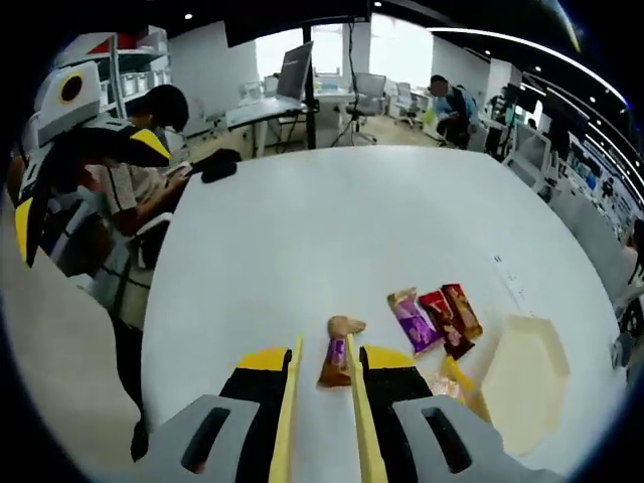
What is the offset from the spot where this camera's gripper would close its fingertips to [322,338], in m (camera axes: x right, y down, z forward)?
(-0.015, 0.045, 0.096)

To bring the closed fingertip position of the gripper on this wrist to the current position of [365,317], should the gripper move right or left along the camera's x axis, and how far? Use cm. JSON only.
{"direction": "right", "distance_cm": 3.6}

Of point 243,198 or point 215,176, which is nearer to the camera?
point 243,198

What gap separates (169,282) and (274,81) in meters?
2.643

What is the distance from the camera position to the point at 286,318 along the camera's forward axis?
240 millimetres

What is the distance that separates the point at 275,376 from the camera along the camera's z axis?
0.072 metres

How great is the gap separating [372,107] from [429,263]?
8.034 feet

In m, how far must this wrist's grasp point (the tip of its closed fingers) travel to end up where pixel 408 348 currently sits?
0.132

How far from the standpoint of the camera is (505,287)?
10.14 inches

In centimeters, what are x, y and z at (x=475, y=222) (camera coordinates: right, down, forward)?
(31.2, -5.5, 36.3)

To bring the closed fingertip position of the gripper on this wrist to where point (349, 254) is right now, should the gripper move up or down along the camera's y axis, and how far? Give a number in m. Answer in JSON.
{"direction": "up", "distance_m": 0.048}

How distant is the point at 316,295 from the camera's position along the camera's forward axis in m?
0.262

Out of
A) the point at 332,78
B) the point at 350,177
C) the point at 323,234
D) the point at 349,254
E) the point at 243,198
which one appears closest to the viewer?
the point at 349,254

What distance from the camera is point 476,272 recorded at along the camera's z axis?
0.921ft

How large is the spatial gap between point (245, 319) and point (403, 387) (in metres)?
0.217

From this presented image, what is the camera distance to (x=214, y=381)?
0.181 metres

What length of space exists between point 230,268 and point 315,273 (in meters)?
0.124

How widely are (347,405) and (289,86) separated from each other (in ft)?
2.988

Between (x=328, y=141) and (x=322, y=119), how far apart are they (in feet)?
1.010

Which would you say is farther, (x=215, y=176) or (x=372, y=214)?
(x=215, y=176)

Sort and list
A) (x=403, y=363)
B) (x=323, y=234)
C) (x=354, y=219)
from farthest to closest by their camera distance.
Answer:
(x=354, y=219), (x=323, y=234), (x=403, y=363)

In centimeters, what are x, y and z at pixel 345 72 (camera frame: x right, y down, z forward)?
(40.9, -366.4, 329.2)

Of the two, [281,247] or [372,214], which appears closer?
[281,247]

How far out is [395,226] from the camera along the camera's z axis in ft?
1.140

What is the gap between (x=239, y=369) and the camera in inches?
2.88

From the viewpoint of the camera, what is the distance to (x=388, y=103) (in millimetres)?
3625

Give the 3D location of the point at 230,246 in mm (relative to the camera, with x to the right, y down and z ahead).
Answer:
(-152, -5, 317)
